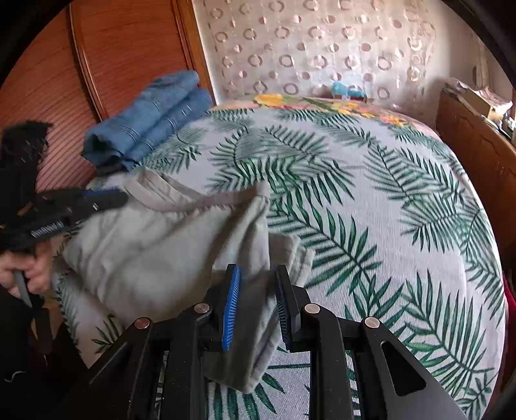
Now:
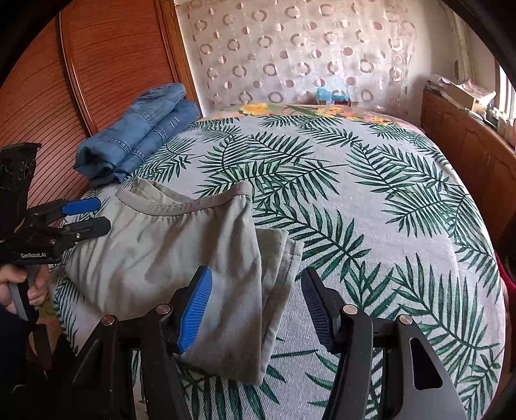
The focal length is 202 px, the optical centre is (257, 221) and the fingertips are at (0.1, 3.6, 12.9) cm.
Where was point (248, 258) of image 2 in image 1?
[256, 264]
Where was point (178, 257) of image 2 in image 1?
[185, 255]
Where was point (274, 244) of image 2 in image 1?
[285, 251]
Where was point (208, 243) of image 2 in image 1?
[217, 244]
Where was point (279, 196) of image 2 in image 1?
[292, 197]
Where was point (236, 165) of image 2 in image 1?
[248, 159]
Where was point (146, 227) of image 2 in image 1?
[153, 221]
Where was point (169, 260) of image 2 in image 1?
[176, 258]
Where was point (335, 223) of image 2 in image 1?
[349, 230]
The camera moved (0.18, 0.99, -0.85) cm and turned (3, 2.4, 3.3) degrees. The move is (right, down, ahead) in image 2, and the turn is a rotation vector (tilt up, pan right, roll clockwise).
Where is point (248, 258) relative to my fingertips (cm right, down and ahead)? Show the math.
In image 1: (256, 264)
Lens distortion: small
With the camera's turn undone = (256, 264) rotated by (-3, -2.4, -3.3) degrees = (250, 275)
Disparity in y = 275 - 258 = 17 px
Pixels from centre = 275 - 221 = 54 px
Depth = (focal length * move down - pixels from centre * move ahead) / disparity = (202 * 0.99 - 54 * (-0.85)) / 17 = (199.98 - (-45.9)) / 17 = 245.88 / 17 = 14.5 cm
Right of the camera = (x - centre x) * depth / focal length = (248 - 257) * 14.5 / 202 = -0.6 cm
Down from the camera = (y - centre y) * depth / focal length = (258 - 221) * 14.5 / 202 = 2.7 cm
From the fingertips = (right, down, depth) - fingertips = (-0.6, 2.7, 14.5) - (0.1, 3.6, 12.9) = (-0.7, -0.9, 1.6) cm
Is that point where the fingertips would close? no
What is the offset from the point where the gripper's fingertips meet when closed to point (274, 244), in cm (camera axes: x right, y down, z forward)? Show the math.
In image 1: (285, 251)
Lens distortion: small
With the camera's turn undone = (285, 251) rotated by (-3, -2.4, -3.3) degrees = (279, 260)
Disparity in y = 260 - 244 = 16 px
Pixels from centre = 260 - 221 = 39 px
Depth = (focal length * move down - pixels from centre * move ahead) / disparity = (202 * 0.99 - 39 * (-0.85)) / 16 = (199.98 - (-33.15)) / 16 = 233.13 / 16 = 14.6 cm
Right of the camera = (x - centre x) * depth / focal length = (274 - 257) * 14.6 / 202 = 1.2 cm
Down from the camera = (y - centre y) * depth / focal length = (244 - 221) * 14.6 / 202 = 1.7 cm
From the fingertips = (right, down, depth) - fingertips = (1.2, 1.7, 14.6) - (0.1, 3.6, 12.9) = (1.1, -1.9, 1.7) cm
Is that point where the fingertips would close? no
